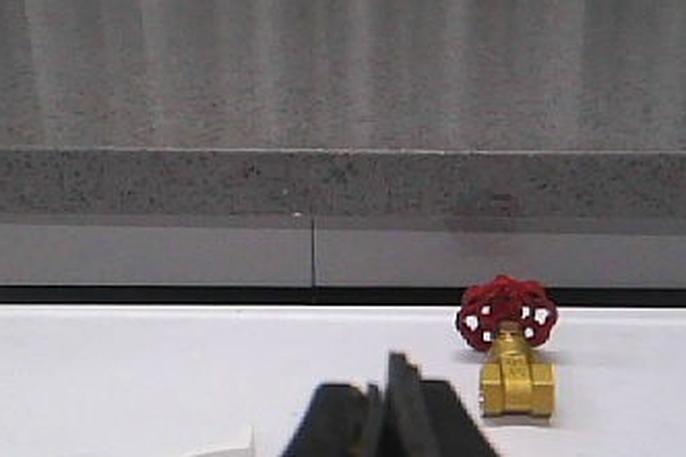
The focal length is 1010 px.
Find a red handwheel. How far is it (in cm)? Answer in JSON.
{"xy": [505, 300], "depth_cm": 52.7}
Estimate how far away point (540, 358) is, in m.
0.540
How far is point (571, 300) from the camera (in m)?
0.598
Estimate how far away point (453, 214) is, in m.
0.577
